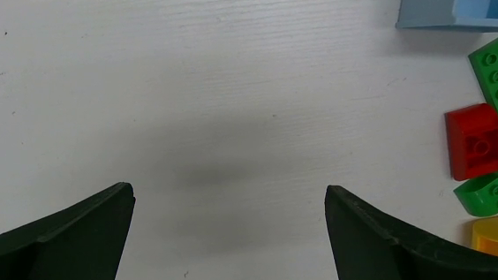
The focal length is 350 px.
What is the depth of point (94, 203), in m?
0.12
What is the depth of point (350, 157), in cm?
30.3
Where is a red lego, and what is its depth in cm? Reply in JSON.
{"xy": [472, 125], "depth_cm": 27.6}
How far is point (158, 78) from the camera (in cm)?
27.6
